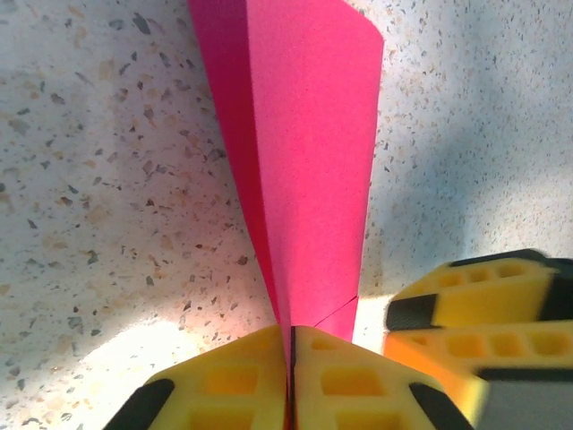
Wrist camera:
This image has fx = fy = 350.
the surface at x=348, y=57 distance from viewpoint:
12.7 cm
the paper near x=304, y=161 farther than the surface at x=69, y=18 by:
4.4 cm
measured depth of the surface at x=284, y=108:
11.2 cm
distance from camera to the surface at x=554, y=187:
29.1 cm
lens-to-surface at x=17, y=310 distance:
8.3 cm
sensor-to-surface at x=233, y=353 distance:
7.3 cm
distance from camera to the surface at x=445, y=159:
18.2 cm
